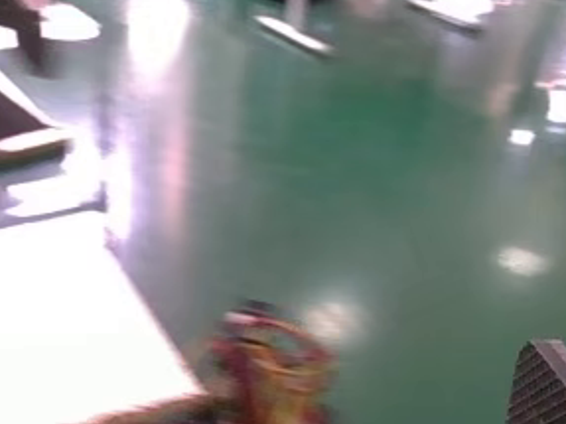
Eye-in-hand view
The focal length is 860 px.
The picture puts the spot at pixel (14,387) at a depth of 87 cm.
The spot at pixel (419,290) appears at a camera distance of 220 cm.
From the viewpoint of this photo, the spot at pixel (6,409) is 84 cm away.
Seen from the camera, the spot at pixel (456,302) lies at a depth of 217 cm.
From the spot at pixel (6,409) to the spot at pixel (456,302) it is 151 cm.
